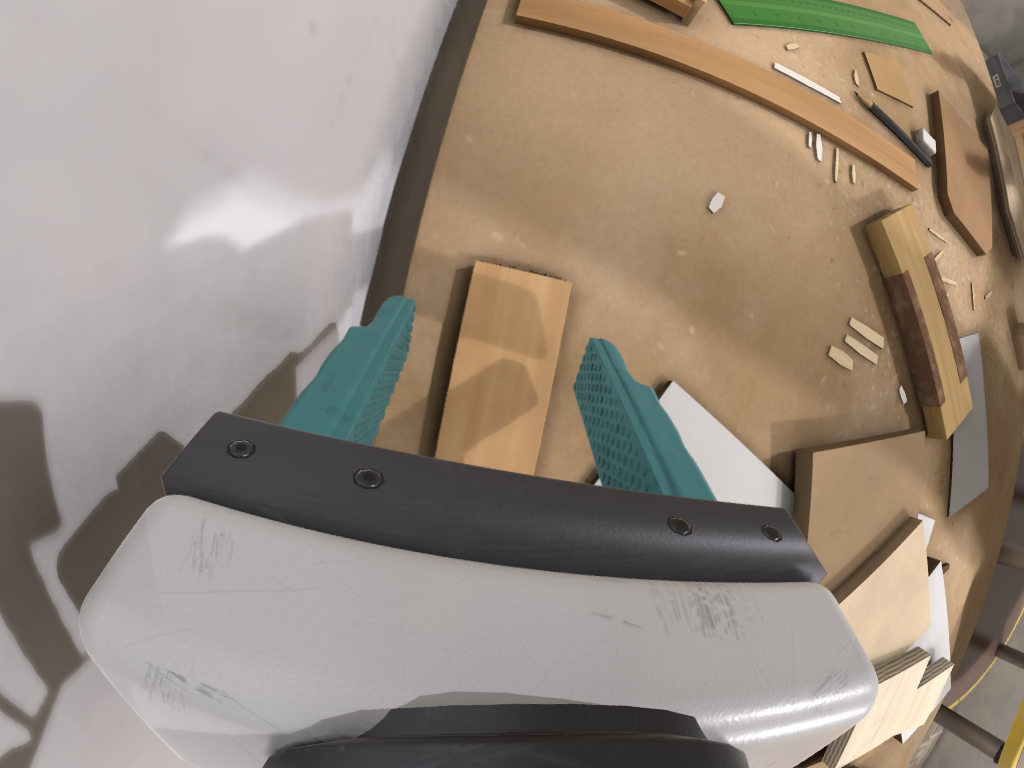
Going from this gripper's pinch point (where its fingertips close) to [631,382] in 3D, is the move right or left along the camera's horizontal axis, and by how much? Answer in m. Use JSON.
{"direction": "right", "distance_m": 0.044}

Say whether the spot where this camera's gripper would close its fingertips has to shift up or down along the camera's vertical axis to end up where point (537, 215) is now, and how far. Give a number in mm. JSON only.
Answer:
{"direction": "up", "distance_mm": 66}

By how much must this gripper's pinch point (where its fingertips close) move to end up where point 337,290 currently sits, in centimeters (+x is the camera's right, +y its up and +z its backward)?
(-6.9, 2.5, -0.7)

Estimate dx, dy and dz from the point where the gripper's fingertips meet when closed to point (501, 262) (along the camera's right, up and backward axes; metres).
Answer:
(0.001, 0.042, -0.033)

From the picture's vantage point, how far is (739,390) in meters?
0.236

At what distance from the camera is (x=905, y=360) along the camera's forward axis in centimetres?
25.6

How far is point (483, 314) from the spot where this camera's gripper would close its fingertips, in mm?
29

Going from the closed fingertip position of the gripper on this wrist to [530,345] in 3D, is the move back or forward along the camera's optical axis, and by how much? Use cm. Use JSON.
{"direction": "forward", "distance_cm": 2.6}

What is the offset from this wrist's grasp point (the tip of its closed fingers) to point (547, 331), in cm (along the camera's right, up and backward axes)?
(2.1, 0.9, -2.7)

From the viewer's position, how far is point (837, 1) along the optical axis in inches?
9.86

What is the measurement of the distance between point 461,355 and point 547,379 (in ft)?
0.130

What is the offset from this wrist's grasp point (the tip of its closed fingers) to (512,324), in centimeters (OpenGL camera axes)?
(0.6, 1.1, -2.5)

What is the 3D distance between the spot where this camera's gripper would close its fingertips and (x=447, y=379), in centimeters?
4.1

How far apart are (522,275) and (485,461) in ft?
0.277

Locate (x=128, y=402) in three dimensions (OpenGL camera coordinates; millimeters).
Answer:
(-83, -4, -80)

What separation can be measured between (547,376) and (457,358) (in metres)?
0.041

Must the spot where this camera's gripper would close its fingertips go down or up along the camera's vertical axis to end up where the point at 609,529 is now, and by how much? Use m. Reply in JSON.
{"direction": "down", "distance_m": 0.037}

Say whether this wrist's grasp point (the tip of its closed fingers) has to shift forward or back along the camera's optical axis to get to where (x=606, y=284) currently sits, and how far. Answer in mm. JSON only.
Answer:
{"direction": "forward", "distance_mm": 40}

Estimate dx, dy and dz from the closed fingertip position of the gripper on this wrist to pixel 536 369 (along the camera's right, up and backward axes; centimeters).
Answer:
(1.6, -0.8, -2.7)

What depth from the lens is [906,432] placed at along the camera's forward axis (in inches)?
9.43
